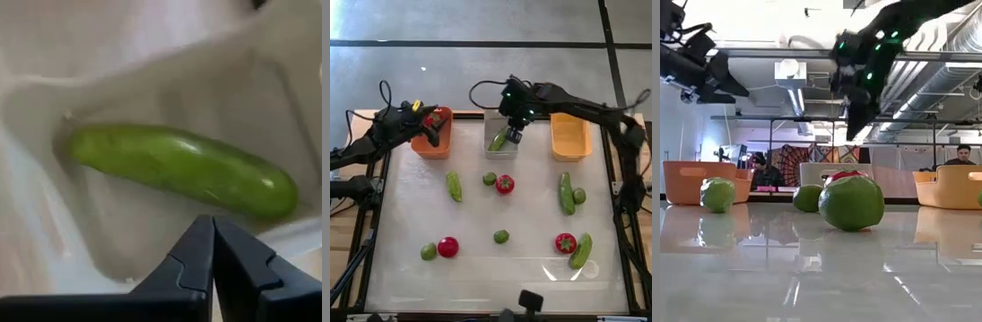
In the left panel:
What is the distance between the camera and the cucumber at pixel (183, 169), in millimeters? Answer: 199 mm
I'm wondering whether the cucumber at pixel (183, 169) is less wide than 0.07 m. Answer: Yes
